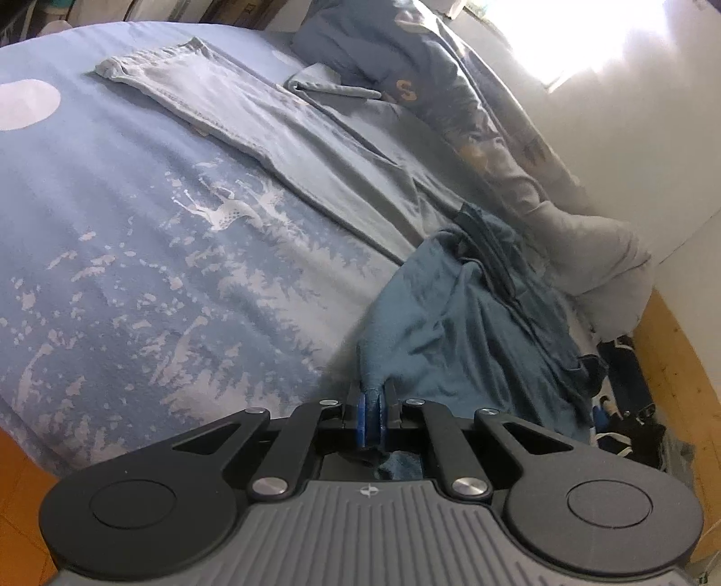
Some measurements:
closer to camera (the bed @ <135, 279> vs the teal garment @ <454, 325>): the bed
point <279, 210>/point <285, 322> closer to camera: point <285, 322>
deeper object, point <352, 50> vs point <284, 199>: point <352, 50>
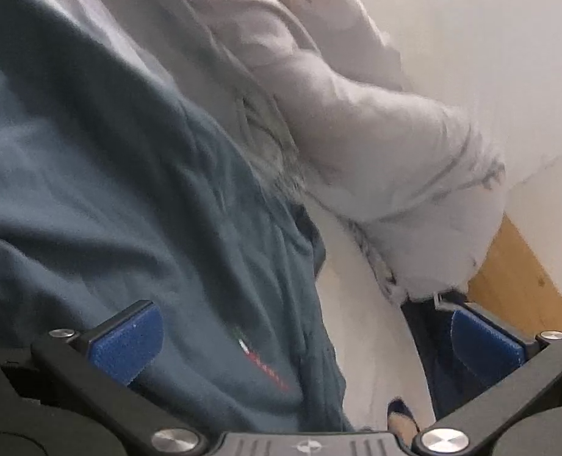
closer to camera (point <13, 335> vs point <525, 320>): point <13, 335>
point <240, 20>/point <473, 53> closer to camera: point <240, 20>
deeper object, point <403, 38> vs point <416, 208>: point <403, 38>
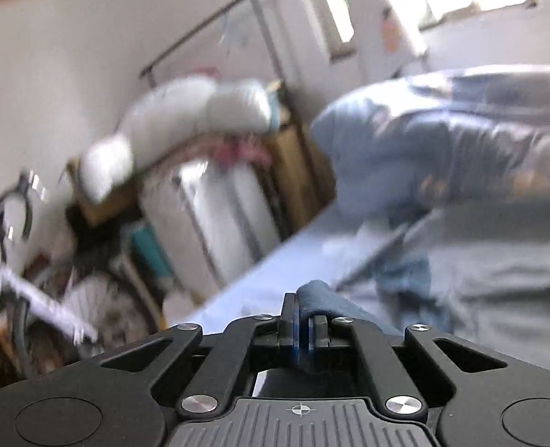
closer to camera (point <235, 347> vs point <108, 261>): point <235, 347>
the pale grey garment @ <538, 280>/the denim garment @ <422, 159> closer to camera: the pale grey garment
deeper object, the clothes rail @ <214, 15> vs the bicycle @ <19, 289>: the clothes rail
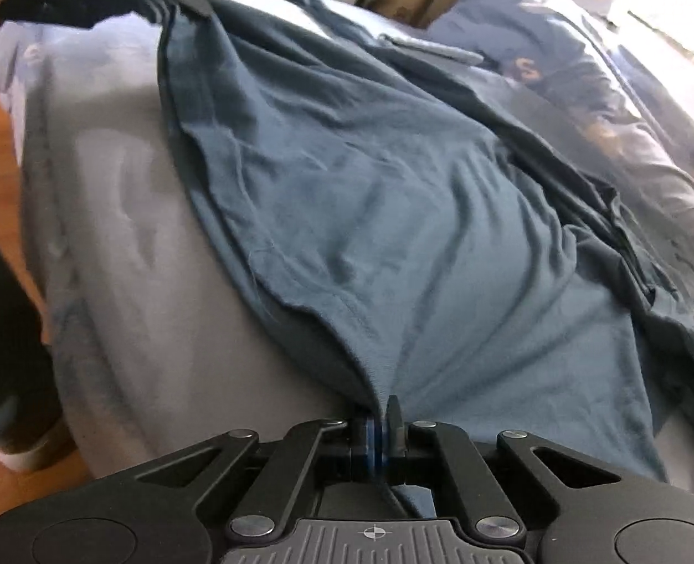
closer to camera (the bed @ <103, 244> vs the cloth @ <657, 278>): the bed
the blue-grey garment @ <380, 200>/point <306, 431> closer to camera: point <306, 431>
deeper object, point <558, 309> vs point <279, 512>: point <558, 309>
